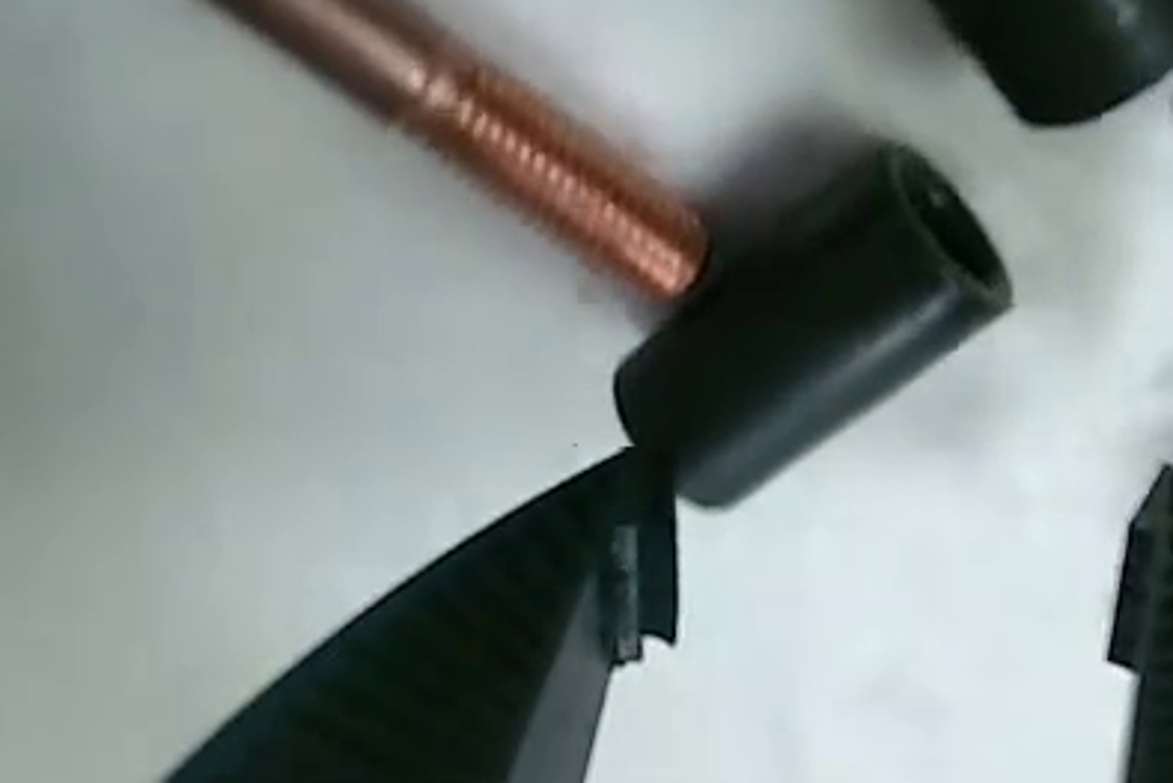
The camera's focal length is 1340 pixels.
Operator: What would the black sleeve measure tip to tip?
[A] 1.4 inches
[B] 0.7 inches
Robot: [A]
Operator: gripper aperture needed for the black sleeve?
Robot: 0.7 inches.
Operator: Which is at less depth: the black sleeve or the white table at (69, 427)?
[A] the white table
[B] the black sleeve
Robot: [B]
